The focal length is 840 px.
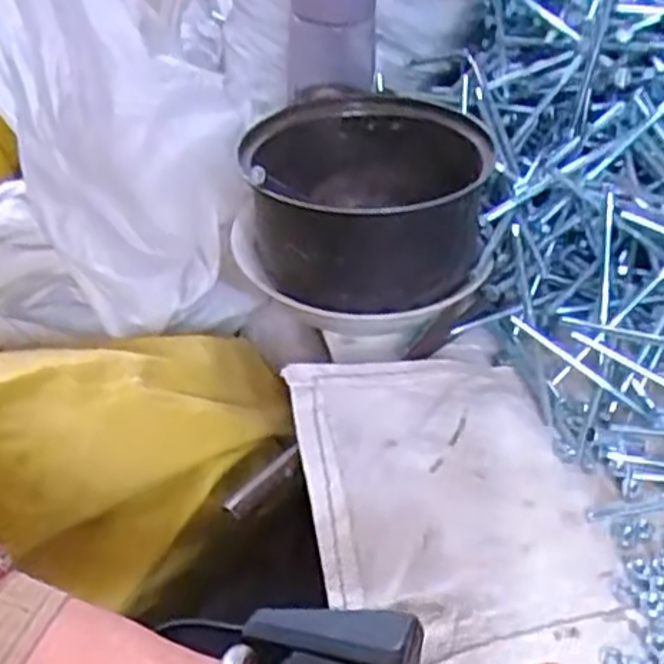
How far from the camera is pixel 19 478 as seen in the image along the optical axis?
1.620ft

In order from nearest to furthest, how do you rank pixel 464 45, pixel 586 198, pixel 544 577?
pixel 544 577
pixel 586 198
pixel 464 45

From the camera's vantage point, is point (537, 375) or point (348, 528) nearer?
point (348, 528)

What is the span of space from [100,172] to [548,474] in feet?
1.23

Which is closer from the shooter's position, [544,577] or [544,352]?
[544,577]

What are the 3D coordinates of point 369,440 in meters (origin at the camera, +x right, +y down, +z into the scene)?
(0.023, 0.066, 0.507)

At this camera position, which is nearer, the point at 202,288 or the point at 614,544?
the point at 614,544

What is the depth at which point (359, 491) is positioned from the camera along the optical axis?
1.564 ft

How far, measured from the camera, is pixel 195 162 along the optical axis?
2.082ft

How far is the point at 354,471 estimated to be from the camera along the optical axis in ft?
1.60

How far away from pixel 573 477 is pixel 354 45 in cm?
34.6

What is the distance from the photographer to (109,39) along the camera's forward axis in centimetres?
58.7

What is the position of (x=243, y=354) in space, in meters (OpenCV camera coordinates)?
(-0.067, 0.017, 0.638)

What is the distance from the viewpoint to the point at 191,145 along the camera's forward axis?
63.2cm

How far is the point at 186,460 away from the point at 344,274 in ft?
0.51

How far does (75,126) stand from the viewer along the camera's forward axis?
1.949ft

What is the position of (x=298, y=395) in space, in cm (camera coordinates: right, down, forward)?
(-2.0, 3.9, 51.2)

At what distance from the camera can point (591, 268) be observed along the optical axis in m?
0.60

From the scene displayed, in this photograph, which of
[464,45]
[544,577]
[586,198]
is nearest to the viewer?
[544,577]

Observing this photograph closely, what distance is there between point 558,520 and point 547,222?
214 mm

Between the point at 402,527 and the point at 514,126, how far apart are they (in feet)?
1.08

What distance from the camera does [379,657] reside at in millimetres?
326

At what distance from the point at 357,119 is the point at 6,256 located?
10.30 inches
